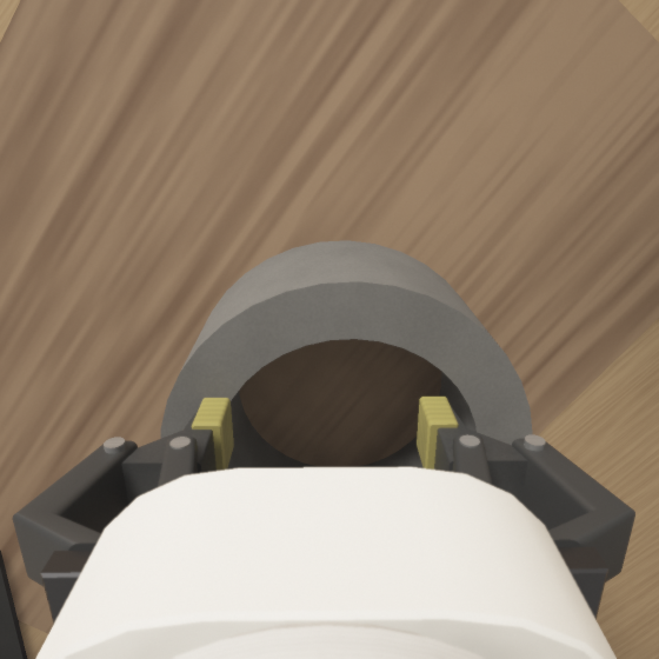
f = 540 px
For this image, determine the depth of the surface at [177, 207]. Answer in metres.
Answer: 0.177 m
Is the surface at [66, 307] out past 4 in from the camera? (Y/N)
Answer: Y
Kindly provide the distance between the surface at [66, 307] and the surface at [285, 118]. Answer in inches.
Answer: 3.9 in
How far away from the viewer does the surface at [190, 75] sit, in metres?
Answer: 0.162 m
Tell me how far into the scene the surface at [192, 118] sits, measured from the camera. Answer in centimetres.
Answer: 16.7 cm
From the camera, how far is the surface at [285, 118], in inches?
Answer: 6.6 in
